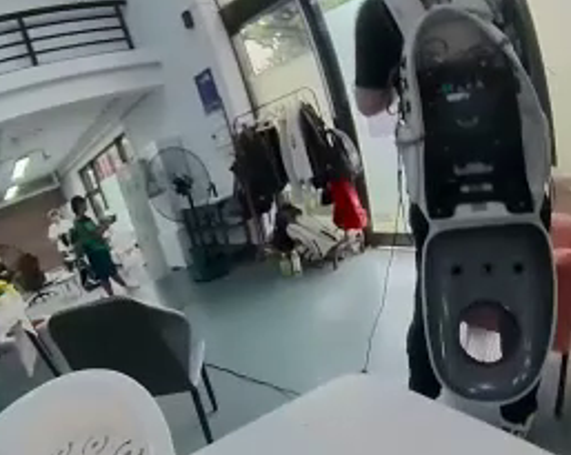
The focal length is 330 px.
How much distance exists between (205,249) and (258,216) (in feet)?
2.579

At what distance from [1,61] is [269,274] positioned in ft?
11.715

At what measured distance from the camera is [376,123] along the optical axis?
3.061m

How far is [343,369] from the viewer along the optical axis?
1580 millimetres

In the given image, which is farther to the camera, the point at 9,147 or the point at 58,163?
the point at 58,163

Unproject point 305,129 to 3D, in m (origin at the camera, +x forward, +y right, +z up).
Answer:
(2.877, 0.175, 0.775)

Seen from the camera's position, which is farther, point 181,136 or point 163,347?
point 181,136

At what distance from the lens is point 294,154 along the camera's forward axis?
292.9 centimetres

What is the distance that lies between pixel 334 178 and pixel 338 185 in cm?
6.3

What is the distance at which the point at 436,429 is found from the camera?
32.7 cm

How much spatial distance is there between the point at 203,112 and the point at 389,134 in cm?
189.7

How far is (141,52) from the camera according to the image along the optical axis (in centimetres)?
367.0

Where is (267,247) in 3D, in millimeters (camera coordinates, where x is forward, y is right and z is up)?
(3620, -180, -203)

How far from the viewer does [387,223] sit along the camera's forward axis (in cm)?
327.6

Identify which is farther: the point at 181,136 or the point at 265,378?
the point at 181,136

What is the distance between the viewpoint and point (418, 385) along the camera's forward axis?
44.27 inches

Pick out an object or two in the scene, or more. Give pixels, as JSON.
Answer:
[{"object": "tray", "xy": [83, 451]}]

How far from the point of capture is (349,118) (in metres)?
3.178
